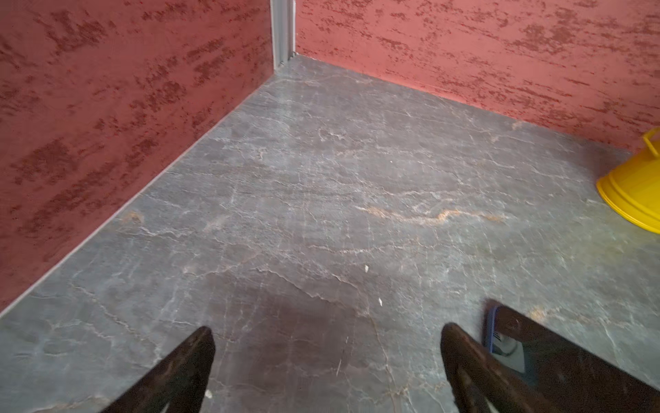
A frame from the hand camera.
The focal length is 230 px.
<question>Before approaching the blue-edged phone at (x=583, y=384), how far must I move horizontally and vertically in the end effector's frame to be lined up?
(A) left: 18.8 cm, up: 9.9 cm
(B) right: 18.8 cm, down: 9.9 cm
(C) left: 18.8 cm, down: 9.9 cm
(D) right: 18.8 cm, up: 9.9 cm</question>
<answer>(B) right: 18.8 cm, down: 9.9 cm</answer>
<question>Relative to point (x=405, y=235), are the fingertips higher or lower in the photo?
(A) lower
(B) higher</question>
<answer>(A) lower</answer>
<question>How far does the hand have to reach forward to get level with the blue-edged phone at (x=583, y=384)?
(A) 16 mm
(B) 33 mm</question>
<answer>(B) 33 mm</answer>
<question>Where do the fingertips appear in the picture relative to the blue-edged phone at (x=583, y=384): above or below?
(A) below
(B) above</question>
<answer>(B) above</answer>
